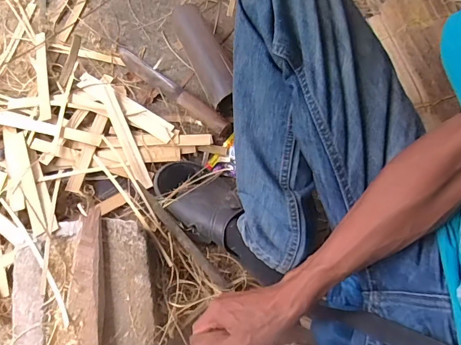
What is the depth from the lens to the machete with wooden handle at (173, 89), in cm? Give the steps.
Opposite edges: (118, 50), (227, 132)
True span across the line of sight: about 28.0 cm
Span in the image = sqrt((227 - 118)^2 + (132 - 50)^2) = 136 px
Focal length: about 380 px
Distance from the camera = focal length * true span / span in the image = 380 * 28.0 / 136 = 78.2 cm
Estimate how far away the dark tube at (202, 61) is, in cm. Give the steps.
Opposite edges: (179, 5), (232, 116)
True span across the line of sight: about 25.6 cm
Span in the image = sqrt((232 - 179)^2 + (116 - 5)^2) = 123 px
Distance from the camera = focal length * true span / span in the image = 380 * 25.6 / 123 = 79.1 cm
